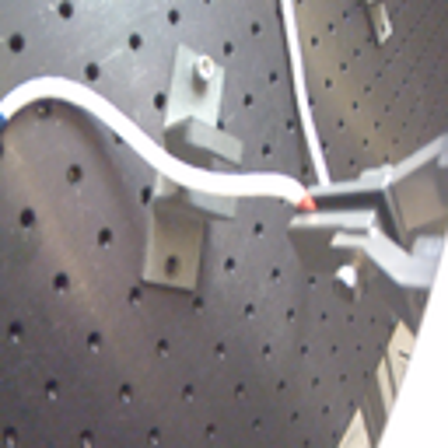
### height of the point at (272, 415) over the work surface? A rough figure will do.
0 centimeters

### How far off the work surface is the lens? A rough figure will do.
15 centimeters

